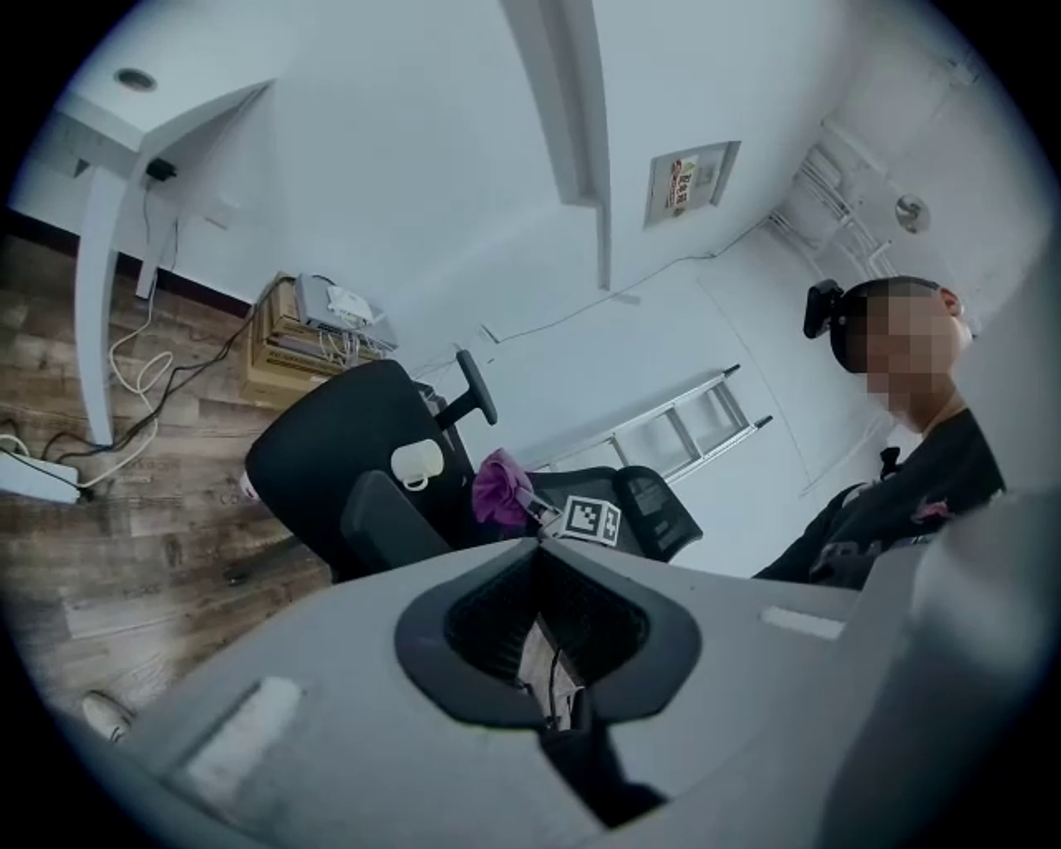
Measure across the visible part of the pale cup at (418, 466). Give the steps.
True span ≈ 9.7 cm
Edge pixels: (411, 444), (425, 487)
Apparent span = √((425 − 411)² + (487 − 444)²) = 45 px
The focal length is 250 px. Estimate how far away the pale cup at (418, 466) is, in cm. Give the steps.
Distance from the camera = focal length × true span ÷ apparent span = 250 × 9.7 ÷ 45 = 53.9 cm
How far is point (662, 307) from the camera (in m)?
1.445
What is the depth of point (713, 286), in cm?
138.8
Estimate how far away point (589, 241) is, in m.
1.107
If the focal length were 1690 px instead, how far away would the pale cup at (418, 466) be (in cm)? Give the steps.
Distance from the camera = focal length × true span ÷ apparent span = 1690 × 9.7 ÷ 45 = 364.3 cm
